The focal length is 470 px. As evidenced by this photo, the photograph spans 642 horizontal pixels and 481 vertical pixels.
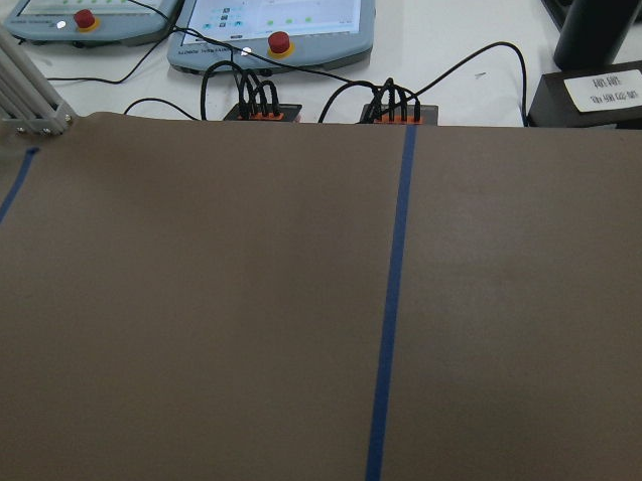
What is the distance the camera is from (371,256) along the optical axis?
1.295ft

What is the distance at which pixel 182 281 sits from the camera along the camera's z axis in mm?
408

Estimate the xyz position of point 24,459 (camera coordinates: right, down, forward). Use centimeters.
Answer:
(-22.5, 16.7, 35.3)

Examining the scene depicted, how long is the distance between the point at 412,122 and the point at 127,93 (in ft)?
1.378

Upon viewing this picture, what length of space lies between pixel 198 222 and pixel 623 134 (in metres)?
0.396

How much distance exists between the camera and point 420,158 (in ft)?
1.425

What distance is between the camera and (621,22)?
51.0cm

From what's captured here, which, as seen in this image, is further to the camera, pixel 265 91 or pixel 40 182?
pixel 265 91

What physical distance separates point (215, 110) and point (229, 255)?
0.301 m

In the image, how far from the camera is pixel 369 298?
0.377 meters

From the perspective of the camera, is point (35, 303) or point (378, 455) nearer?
point (378, 455)

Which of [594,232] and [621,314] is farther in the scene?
[594,232]

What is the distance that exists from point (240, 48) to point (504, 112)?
0.364m

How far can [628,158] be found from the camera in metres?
0.406

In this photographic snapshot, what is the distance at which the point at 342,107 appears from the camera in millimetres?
607

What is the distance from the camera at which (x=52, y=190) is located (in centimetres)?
47.7

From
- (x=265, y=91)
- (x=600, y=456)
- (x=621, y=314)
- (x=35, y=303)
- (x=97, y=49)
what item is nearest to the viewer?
(x=600, y=456)

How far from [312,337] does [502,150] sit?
0.797 feet

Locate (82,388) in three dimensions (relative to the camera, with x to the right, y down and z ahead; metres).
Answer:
(-0.191, 0.119, 0.374)

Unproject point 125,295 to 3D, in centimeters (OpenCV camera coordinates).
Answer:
(-17.1, 4.8, 40.9)

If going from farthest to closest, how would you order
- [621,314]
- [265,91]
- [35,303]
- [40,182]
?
1. [265,91]
2. [40,182]
3. [35,303]
4. [621,314]

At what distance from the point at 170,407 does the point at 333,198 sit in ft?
0.721

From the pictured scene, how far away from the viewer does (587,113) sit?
477 millimetres
